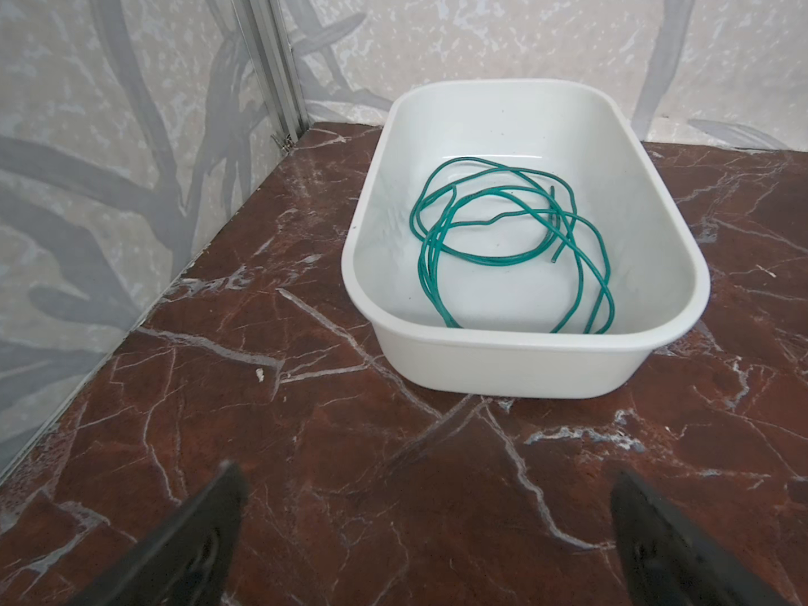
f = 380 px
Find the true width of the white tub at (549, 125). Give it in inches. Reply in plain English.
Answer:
Side to side, the width of the white tub at (549, 125) is about 6.4 in.
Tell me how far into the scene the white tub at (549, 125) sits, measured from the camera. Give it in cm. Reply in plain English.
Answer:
From the lens, the white tub at (549, 125) is about 31.4 cm away.
